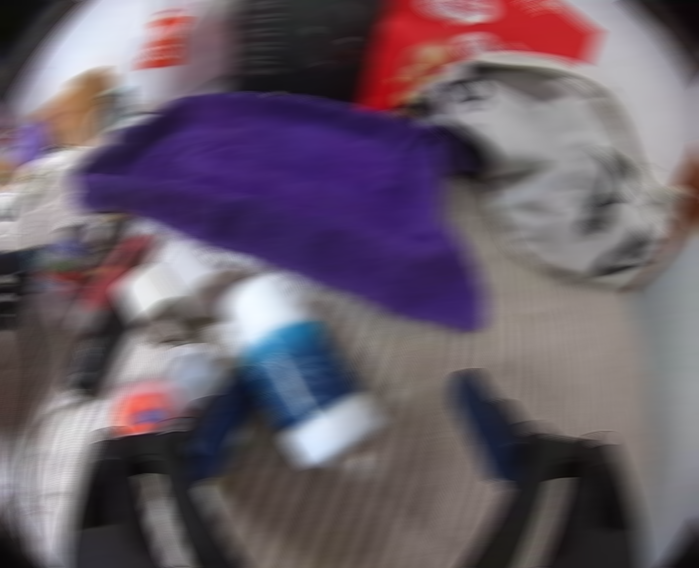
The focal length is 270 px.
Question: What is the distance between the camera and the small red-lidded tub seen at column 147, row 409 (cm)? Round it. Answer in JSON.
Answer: {"estimate_cm": 8}

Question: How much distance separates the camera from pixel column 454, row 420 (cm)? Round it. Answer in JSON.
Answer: {"estimate_cm": 12}

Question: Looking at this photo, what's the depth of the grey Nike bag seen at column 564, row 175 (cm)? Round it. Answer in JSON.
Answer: {"estimate_cm": 14}

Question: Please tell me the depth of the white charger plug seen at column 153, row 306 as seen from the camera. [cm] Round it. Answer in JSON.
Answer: {"estimate_cm": 10}

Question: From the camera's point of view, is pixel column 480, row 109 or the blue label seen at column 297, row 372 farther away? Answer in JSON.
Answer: {"estimate": "pixel column 480, row 109"}

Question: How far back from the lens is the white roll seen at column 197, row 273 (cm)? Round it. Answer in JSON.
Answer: {"estimate_cm": 11}

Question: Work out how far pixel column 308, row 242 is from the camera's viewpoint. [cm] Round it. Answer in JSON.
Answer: {"estimate_cm": 13}

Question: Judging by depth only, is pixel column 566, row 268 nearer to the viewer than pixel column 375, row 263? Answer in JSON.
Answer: {"estimate": false}

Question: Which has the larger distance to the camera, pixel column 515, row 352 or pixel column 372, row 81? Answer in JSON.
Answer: {"estimate": "pixel column 372, row 81"}

